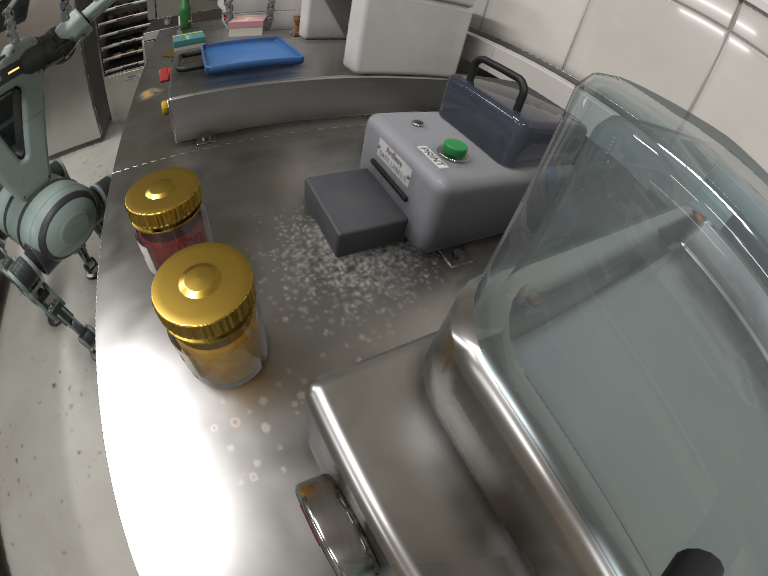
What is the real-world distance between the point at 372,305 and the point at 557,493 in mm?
218

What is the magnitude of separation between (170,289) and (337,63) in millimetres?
475

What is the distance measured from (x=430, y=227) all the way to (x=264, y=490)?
238 mm

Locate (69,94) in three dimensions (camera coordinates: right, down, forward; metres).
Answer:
(-2.149, -1.322, 1.451)

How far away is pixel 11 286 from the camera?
1.05m

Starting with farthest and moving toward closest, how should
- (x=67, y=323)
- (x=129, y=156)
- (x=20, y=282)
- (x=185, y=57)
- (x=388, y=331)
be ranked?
1. (x=67, y=323)
2. (x=20, y=282)
3. (x=185, y=57)
4. (x=129, y=156)
5. (x=388, y=331)

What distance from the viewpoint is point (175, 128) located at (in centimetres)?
37.3

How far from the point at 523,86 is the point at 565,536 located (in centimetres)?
31.3

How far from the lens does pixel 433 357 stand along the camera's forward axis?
0.12 metres

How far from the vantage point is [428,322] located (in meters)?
0.28

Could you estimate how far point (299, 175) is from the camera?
37.8 centimetres

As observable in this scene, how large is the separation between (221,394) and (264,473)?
0.06m

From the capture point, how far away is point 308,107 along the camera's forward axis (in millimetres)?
452

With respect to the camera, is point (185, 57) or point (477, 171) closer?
point (477, 171)

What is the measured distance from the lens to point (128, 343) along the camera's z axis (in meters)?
0.22

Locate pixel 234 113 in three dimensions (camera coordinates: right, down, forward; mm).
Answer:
(-200, -234, 403)

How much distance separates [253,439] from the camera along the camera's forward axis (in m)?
0.20

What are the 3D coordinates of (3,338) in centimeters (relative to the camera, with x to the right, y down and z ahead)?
(-169.6, 22.5, 89.2)

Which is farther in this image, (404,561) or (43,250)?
(43,250)

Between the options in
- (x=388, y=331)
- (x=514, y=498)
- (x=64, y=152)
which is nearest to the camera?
(x=514, y=498)

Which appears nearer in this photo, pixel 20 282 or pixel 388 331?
pixel 388 331

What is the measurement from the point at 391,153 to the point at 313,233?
10.4 centimetres

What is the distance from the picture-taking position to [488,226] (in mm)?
337
